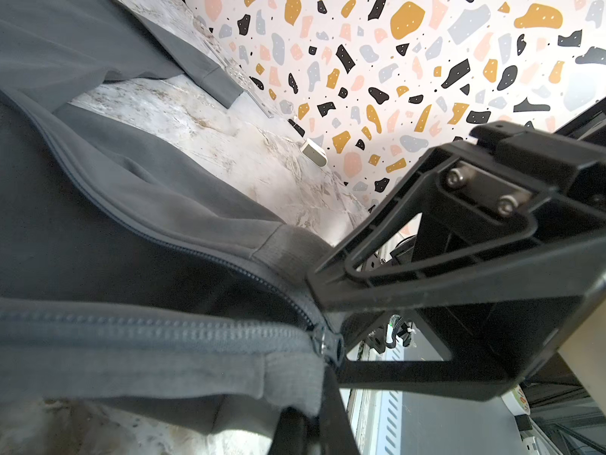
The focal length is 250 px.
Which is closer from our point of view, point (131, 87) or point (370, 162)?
point (131, 87)

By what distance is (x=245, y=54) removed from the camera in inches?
26.41

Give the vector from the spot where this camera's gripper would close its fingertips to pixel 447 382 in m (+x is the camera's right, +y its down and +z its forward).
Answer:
(0.058, 0.004, 0.009)

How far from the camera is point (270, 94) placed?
2.263 feet

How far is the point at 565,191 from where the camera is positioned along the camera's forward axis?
80 millimetres

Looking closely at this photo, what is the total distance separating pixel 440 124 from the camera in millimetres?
596

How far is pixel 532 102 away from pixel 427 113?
0.654 ft

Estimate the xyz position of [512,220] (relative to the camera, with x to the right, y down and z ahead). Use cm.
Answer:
(6.3, -0.2, 7.5)

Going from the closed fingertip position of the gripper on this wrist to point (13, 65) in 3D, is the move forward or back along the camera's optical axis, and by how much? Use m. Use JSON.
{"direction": "forward", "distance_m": 0.125}

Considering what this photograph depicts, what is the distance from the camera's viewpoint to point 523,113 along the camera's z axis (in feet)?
1.77

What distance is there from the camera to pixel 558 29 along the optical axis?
48.4 centimetres

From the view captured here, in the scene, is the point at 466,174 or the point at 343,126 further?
the point at 343,126

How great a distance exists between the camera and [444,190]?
96mm

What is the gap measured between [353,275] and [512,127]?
8.7cm

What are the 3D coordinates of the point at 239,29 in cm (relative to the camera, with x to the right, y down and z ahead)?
(-15.4, -45.4, 65.4)

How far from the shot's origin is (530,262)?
0.07m

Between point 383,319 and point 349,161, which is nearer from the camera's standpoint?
point 383,319

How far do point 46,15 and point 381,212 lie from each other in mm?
437

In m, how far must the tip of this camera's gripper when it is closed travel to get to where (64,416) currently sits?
0.15

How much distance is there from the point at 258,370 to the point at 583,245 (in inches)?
3.53

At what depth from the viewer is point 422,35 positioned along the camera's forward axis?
55.0 cm

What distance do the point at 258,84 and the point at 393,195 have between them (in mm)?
698

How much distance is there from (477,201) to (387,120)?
605 millimetres

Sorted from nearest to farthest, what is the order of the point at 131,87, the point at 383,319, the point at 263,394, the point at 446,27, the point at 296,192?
the point at 263,394
the point at 383,319
the point at 131,87
the point at 296,192
the point at 446,27

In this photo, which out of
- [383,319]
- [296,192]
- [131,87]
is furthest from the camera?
[296,192]

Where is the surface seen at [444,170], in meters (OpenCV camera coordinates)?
(0.054, -0.020, 0.096)

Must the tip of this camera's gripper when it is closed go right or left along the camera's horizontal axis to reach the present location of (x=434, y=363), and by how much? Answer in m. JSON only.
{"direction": "right", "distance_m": 0.056}
